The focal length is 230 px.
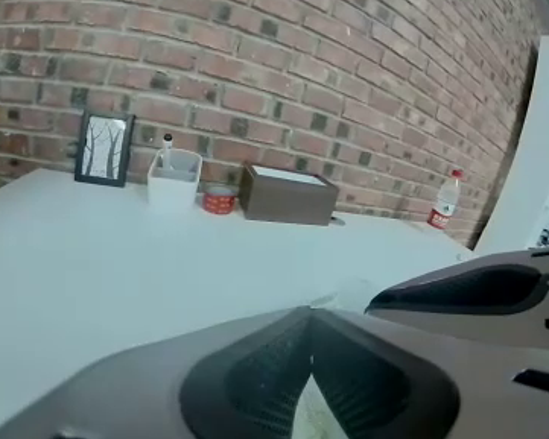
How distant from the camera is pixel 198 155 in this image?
0.49 metres

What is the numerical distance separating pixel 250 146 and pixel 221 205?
16.8 cm

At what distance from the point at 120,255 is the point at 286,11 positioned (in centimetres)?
56.2

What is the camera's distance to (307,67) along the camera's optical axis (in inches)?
18.25

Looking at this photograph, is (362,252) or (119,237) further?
(362,252)

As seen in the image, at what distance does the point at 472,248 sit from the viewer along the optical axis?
42.53 inches

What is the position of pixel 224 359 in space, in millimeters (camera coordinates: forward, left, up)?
(62, 15, -40)

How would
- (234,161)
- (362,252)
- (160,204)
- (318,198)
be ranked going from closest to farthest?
1. (160,204)
2. (362,252)
3. (318,198)
4. (234,161)

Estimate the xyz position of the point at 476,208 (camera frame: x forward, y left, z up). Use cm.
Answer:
(91.9, -104.1, 3.3)

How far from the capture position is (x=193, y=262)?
312mm

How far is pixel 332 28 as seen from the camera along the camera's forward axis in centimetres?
42.5

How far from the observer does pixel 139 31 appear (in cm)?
34.8

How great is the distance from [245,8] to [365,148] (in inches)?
18.46

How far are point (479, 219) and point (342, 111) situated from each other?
1.09 metres

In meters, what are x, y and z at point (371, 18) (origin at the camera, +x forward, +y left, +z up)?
(0.426, -0.236, 0.518)

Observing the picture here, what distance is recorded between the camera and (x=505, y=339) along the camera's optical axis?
5.5 centimetres

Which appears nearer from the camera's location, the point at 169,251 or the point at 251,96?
the point at 169,251

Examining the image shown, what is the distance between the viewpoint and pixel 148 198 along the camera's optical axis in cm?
40.9

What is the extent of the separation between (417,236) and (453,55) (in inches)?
25.26

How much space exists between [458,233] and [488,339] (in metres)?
1.23

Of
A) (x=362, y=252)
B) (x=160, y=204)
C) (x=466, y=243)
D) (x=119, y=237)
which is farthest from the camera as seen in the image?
(x=466, y=243)

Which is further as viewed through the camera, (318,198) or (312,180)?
(312,180)

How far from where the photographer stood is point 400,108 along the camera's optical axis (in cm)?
56.5
